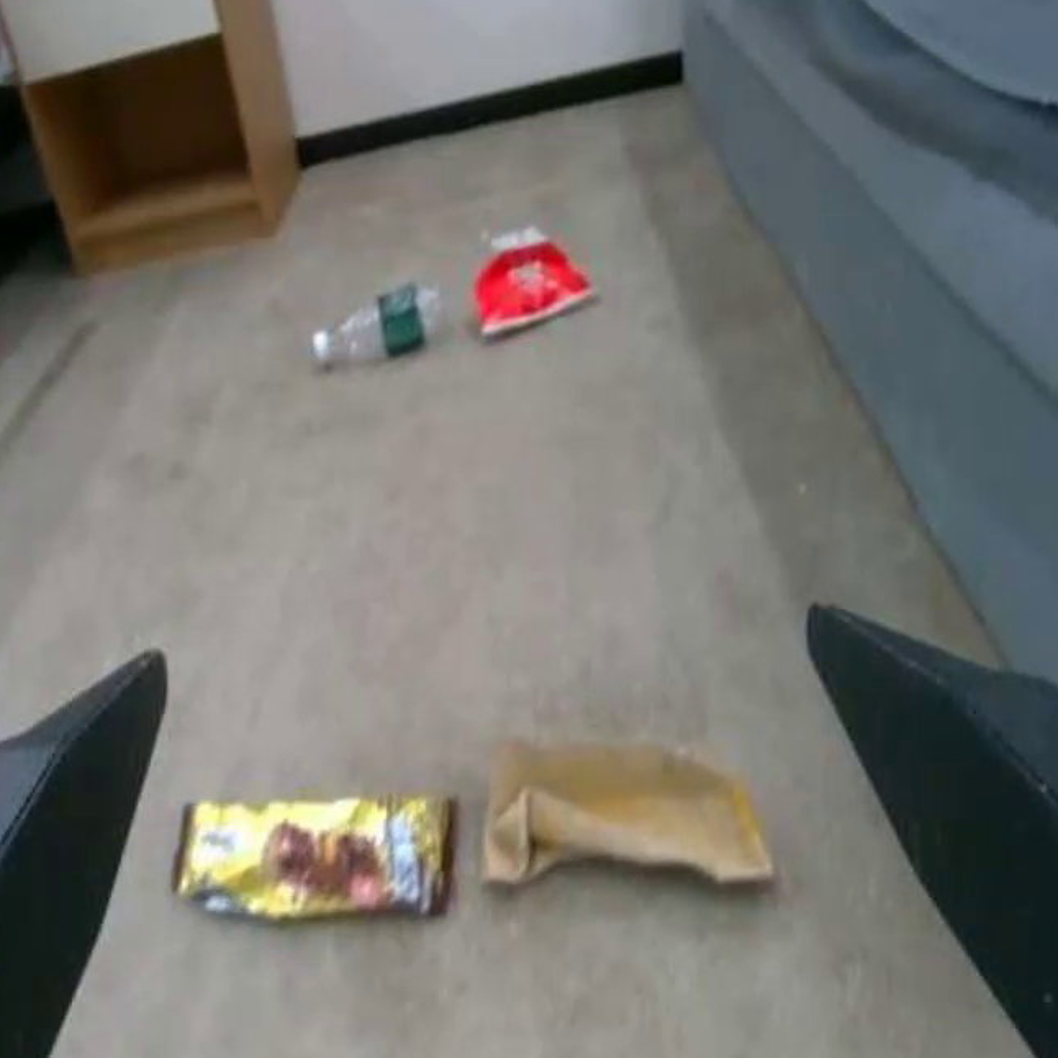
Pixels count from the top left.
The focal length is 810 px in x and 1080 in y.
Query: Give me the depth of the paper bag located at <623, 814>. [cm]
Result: 51 cm.
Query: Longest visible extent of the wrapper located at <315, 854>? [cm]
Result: 20 cm.
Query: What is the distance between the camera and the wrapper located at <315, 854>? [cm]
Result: 57 cm.
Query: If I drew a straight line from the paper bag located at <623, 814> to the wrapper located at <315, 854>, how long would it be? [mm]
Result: 214 mm.
